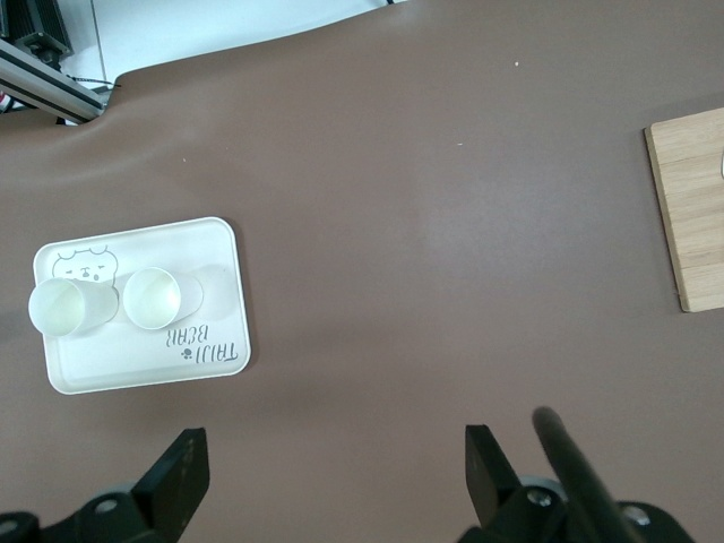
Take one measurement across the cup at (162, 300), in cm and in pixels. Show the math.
Actual size ≈ 7.5 cm
Edges: (162, 269), (162, 327)
Size in the image = 327 − 269 = 58 px
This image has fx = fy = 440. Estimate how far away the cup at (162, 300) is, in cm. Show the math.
Depth = focal length × actual size / size in the image = 440 × 7.5 / 58 = 56.9 cm
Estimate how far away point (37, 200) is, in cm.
64.2
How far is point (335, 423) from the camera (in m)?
0.60
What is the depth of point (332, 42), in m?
0.59
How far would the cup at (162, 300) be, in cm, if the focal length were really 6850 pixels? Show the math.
Depth = focal length × actual size / size in the image = 6850 × 7.5 / 58 = 885.8 cm
